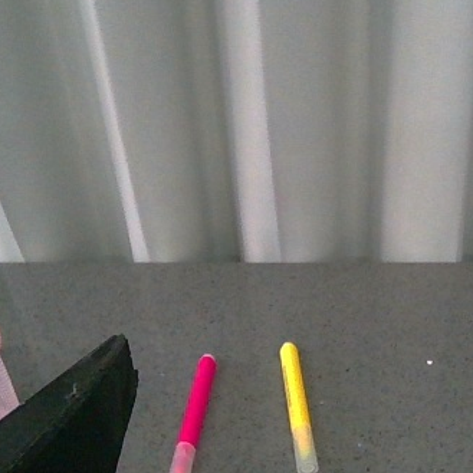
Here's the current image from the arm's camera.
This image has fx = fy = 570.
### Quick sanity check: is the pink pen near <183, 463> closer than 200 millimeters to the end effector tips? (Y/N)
N

